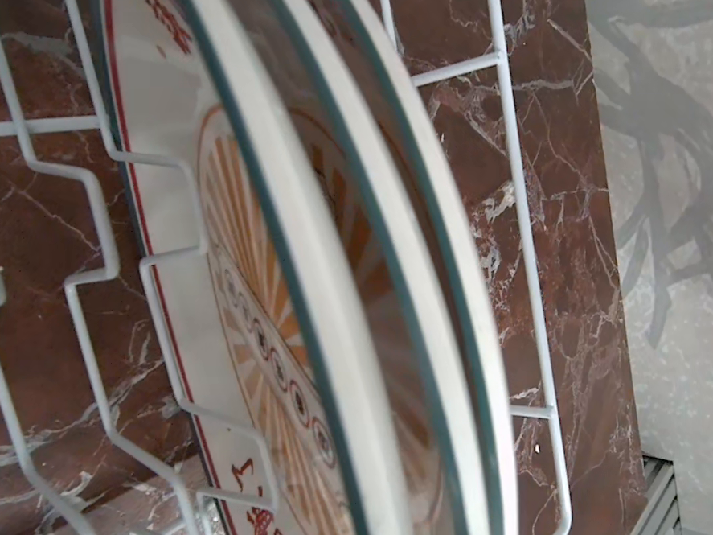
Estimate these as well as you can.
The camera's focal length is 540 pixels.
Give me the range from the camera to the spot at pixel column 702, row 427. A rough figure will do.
598 mm
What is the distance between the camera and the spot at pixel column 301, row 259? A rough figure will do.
62 mm
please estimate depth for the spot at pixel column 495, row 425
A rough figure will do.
82 mm
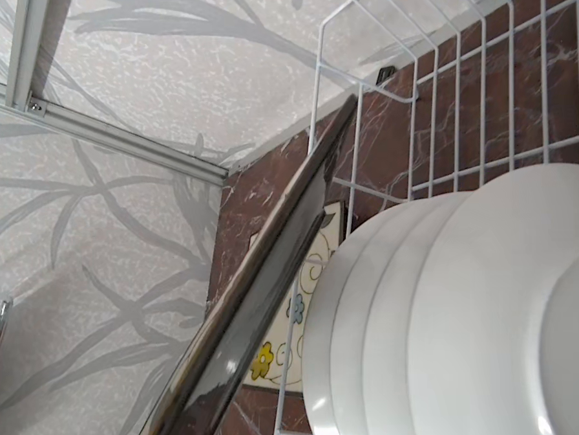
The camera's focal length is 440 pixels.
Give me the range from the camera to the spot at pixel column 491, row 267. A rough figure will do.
201 mm
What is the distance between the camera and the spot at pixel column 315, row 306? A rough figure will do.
257 mm
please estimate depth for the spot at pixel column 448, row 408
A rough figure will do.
187 mm
